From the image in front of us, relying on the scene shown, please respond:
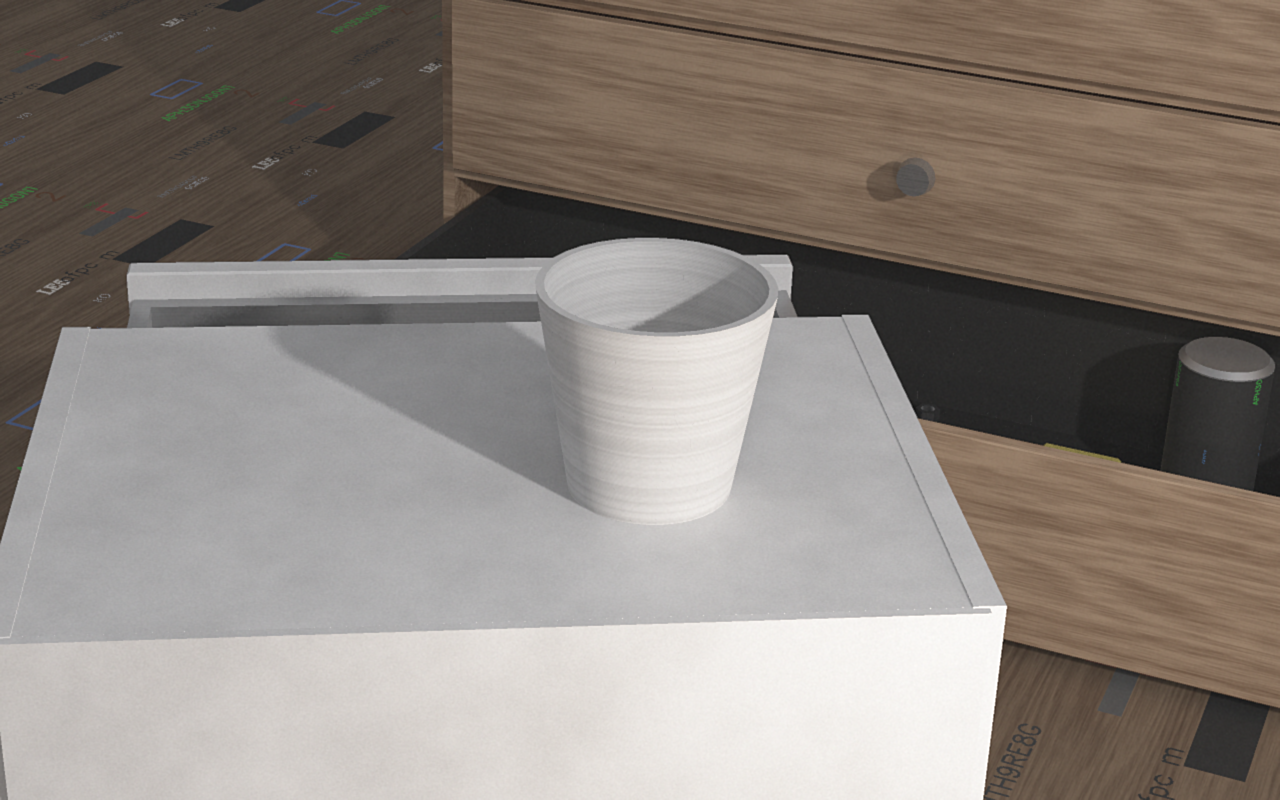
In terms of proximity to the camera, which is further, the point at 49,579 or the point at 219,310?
the point at 219,310

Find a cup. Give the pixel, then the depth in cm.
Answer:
[653, 388], 72.1 cm

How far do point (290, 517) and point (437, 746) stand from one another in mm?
97

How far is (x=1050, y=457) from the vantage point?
139.0cm

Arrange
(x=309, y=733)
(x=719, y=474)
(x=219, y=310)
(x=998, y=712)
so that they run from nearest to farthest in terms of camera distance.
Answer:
(x=309, y=733) → (x=719, y=474) → (x=219, y=310) → (x=998, y=712)

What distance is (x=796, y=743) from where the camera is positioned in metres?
0.725

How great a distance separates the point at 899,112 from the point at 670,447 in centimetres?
90.0

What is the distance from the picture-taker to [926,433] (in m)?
1.419

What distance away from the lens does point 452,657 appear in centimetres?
69.6

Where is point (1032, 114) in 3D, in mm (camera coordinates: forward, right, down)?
(1551, 271, -197)

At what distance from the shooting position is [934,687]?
0.721 m

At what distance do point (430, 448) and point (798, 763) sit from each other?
0.175 m

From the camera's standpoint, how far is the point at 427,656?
695 mm

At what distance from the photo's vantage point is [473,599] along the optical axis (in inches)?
27.87

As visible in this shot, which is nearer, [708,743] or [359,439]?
[708,743]

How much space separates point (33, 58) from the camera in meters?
2.477

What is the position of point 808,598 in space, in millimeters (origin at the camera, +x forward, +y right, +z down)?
(715, 54, 63)

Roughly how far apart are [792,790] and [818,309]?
1052mm
